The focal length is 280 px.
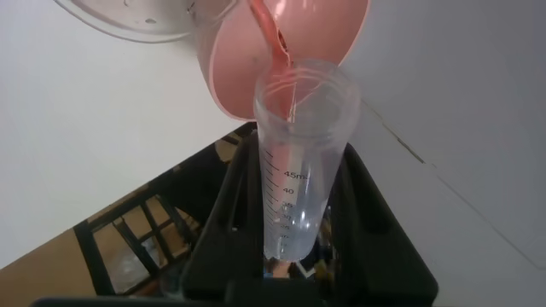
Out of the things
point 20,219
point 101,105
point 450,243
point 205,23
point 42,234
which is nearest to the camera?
point 205,23

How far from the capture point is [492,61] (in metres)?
0.23

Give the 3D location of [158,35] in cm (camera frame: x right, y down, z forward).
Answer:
(-8.9, -9.6, 21.7)

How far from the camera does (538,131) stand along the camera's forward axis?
22.8 cm

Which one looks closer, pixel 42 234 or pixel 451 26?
pixel 451 26

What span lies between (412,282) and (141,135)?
284mm

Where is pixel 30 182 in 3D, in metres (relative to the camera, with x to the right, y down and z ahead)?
(-0.219, 0.023, 0.249)

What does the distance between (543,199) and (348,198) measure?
0.938 ft

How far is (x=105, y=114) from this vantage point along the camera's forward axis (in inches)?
9.56

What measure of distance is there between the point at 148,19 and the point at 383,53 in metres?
0.25

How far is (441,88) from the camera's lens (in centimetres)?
28.2

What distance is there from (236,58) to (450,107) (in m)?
0.22

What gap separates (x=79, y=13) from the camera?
17.5cm

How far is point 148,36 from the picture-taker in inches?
8.39

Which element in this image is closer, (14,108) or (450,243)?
(14,108)

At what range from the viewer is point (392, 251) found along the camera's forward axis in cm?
7.3

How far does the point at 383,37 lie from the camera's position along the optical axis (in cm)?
30.9
